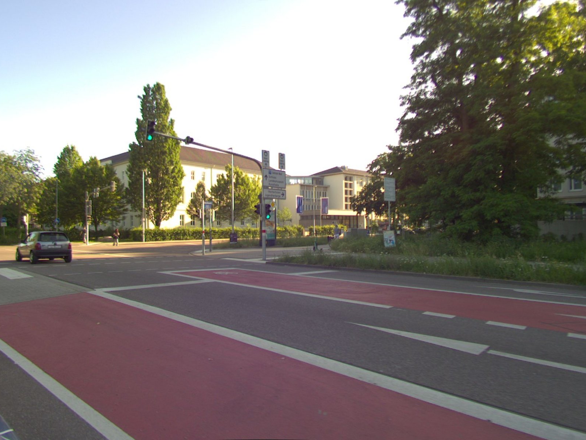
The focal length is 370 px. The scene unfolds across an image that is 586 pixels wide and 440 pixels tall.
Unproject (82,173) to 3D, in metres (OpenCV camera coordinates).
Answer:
(-28.64, -6.10, 47.72)

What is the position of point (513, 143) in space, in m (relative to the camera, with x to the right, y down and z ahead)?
(10.26, -3.45, 17.93)

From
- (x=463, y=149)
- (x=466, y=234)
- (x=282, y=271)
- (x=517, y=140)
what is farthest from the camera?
(x=463, y=149)

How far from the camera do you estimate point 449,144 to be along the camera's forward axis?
68.3 feet

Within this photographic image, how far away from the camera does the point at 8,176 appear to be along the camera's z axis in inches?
1448

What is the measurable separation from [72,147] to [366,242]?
167 ft

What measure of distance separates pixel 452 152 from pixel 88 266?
18.4 m

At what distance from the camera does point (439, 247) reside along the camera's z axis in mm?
18350

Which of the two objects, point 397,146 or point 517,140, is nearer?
point 517,140

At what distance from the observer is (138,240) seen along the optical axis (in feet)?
145

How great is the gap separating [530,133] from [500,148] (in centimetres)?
183

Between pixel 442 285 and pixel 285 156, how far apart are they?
12444mm

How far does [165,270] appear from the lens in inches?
520

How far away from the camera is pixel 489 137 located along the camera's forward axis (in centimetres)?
1921

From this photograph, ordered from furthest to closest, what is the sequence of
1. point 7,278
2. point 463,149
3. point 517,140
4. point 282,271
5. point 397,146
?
point 397,146, point 463,149, point 517,140, point 282,271, point 7,278

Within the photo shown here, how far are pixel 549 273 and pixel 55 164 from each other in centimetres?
6090

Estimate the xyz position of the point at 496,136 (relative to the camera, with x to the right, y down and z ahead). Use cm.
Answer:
(1044, -416, 1966)

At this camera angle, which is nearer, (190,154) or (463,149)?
(463,149)

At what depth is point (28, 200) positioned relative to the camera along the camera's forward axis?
3990 centimetres

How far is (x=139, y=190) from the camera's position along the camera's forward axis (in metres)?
48.2

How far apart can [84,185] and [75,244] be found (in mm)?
36599

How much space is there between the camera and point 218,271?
43.7 feet

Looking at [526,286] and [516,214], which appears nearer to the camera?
[526,286]
